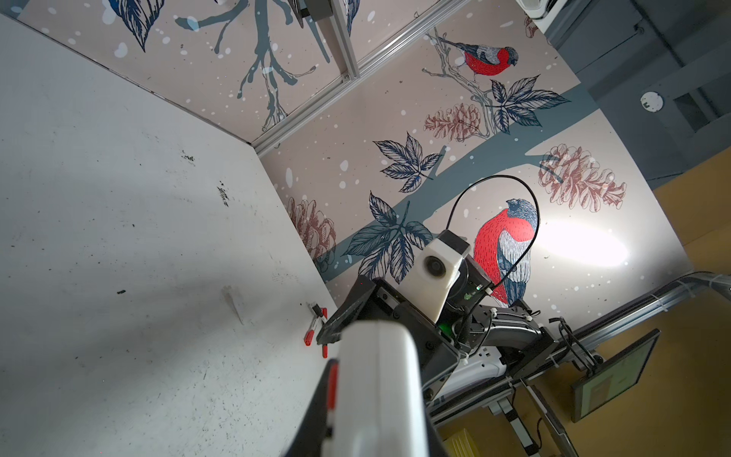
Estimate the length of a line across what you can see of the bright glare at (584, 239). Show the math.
Actual span ≈ 9.3 cm
Opposite edges: (579, 261), (588, 228)
Span in the image = √((588 - 579)² + (261 - 228)²) = 34 px
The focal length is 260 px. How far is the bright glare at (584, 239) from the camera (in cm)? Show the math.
Depth = focal length × actual span / span in the image = 260 × 9.3 / 34 = 71.1 cm
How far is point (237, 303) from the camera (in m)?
0.43
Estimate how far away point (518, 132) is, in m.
0.77
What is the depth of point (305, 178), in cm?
89.8
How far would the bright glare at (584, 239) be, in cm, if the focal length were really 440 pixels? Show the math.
Depth = focal length × actual span / span in the image = 440 × 9.3 / 34 = 120.4 cm
